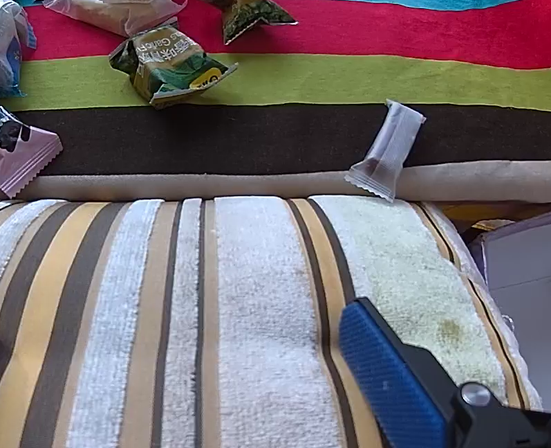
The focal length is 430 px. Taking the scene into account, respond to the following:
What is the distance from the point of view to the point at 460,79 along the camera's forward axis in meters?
0.263

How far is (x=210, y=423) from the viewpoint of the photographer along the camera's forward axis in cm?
8.8

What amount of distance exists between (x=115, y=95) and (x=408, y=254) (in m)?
0.163

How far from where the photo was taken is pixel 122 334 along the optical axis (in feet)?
0.332

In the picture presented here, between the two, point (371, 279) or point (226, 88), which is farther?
point (226, 88)

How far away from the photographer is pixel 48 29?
228 millimetres

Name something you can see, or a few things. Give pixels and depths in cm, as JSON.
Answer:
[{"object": "tabletop", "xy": [478, 10], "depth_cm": 31.0}, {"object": "snacks", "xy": [117, 0], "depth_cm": 20.4}]

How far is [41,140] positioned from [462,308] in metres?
0.190

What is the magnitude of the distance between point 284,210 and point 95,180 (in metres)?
0.086

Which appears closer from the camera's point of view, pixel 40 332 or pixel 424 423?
pixel 424 423

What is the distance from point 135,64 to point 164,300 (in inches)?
5.54

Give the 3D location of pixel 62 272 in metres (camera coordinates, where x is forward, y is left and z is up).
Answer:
(0.114, 0.062, -0.015)

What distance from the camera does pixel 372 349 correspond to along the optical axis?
0.099m

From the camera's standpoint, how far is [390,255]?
0.494 feet

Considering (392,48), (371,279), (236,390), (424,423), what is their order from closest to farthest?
(424,423) → (236,390) → (371,279) → (392,48)

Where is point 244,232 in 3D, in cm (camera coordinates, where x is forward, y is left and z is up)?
(14.5, 1.1, -0.3)

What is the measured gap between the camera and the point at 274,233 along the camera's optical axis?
0.147 meters

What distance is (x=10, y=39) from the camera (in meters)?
0.184
